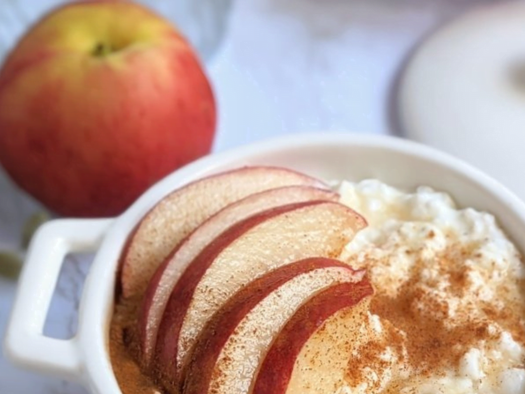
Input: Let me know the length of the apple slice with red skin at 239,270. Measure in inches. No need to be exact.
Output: 3 in.
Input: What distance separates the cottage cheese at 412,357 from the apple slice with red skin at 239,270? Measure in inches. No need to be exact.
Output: 2 in.
